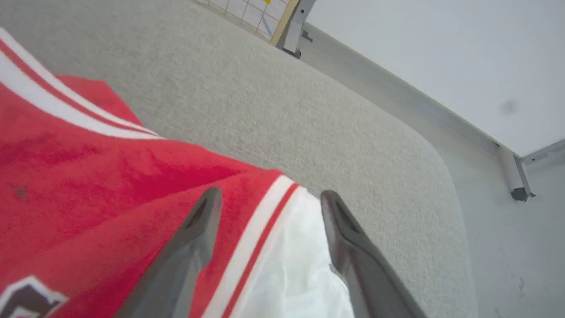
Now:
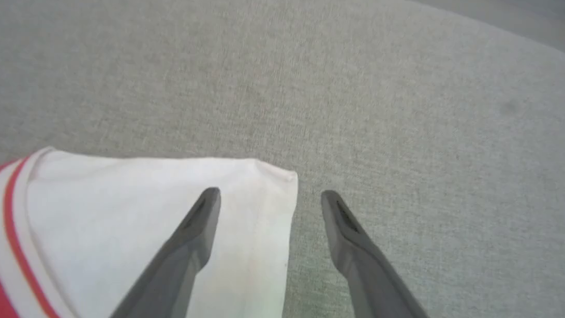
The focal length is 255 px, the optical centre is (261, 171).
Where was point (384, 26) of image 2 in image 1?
[283, 71]
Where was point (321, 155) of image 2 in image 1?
[212, 136]
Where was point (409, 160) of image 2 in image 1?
[278, 157]
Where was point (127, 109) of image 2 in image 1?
[54, 61]
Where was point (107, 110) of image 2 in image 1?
[35, 57]
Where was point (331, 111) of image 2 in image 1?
[228, 111]
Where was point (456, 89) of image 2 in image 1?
[323, 123]
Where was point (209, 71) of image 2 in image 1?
[138, 57]
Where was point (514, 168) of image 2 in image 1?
[353, 181]
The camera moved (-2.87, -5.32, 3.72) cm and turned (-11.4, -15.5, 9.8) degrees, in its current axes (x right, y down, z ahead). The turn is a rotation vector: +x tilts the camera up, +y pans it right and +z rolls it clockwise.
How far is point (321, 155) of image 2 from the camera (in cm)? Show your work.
In image 1: (212, 136)
Lens distortion: small
With the camera's turn undone = (212, 136) rotated by (11.4, 15.5, -9.8) degrees = (271, 87)
Shift in y = 87 - 155 = -68 px
Pixels from centre = 87 - 171 = -84 px
Depth = (focal length * move down - pixels from centre * move ahead) / shift = (255 * (-5.32) - (-84) * 3.72) / (-68) = (-1356.6 - (-312.48)) / (-68) = -1044.12 / (-68) = 15.4 cm
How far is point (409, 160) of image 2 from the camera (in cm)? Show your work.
In image 1: (278, 157)
Lens distortion: small
With the camera's turn undone = (278, 157) rotated by (11.4, 15.5, -9.8) degrees = (345, 93)
Shift in y = 93 - 160 = -67 px
Pixels from centre = 93 - 171 = -78 px
Depth = (focal length * move down - pixels from centre * move ahead) / shift = (255 * (-5.32) - (-78) * 3.72) / (-67) = (-1356.6 - (-290.16)) / (-67) = -1066.44 / (-67) = 15.9 cm
